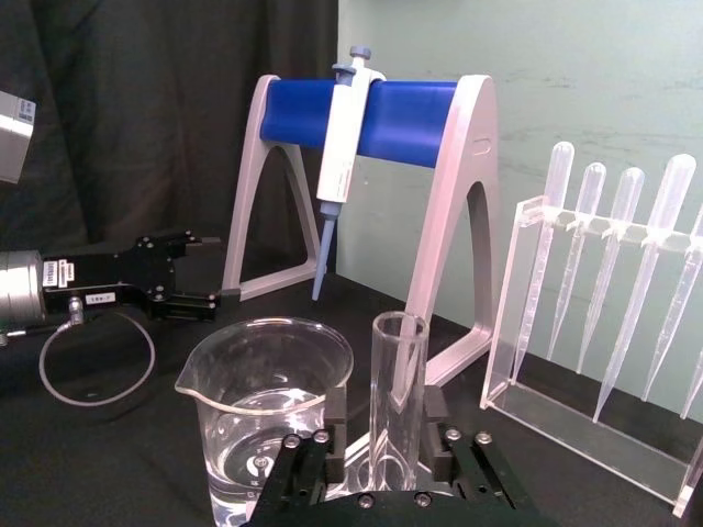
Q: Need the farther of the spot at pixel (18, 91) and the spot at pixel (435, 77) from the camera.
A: the spot at pixel (435, 77)
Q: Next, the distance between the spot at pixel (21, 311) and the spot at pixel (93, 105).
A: 494 millimetres
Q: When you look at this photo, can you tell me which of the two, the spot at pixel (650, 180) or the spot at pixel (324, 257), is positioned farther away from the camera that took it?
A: the spot at pixel (650, 180)
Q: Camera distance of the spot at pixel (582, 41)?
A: 608 millimetres
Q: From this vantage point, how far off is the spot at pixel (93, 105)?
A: 687 millimetres
